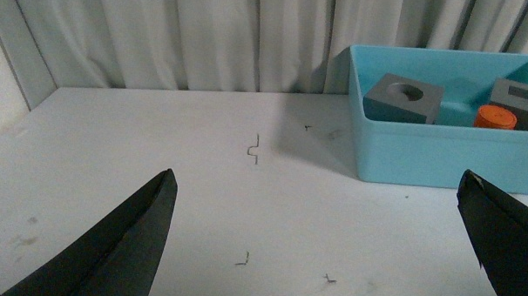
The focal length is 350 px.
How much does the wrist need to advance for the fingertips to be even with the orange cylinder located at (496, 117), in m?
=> 0.305
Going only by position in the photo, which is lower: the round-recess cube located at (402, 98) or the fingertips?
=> the fingertips
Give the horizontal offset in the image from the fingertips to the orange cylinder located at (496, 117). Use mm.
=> right by 278
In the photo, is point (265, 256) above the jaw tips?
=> no
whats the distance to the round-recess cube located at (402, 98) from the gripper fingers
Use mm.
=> 424
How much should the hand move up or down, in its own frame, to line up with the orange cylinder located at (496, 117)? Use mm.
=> down by 176
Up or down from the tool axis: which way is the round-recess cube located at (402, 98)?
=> down
